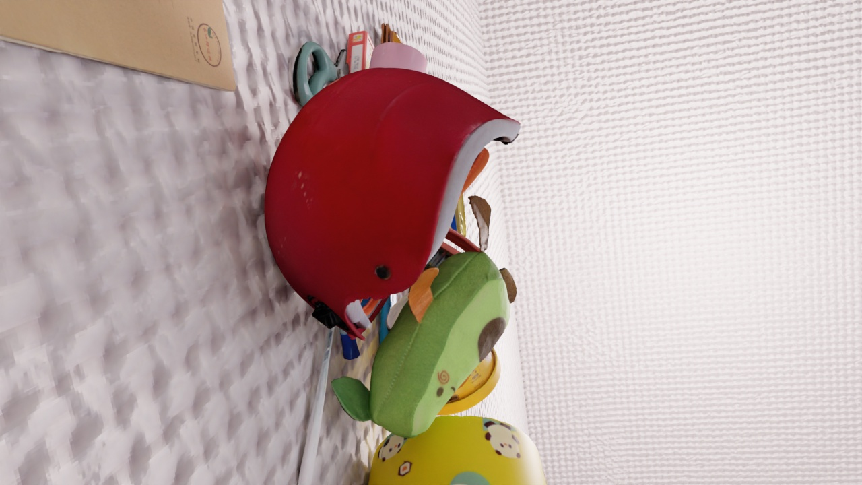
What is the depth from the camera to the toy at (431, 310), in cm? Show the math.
Edges: (489, 208), (342, 406)
Actual size across the line of sight ≈ 24.1 cm
Apparent size = √((489 − 342)² + (406 − 208)²) = 247 px
Focal length ≈ 620 px
Depth = focal length × actual size / apparent size = 620 × 24.1 / 247 = 60.5 cm
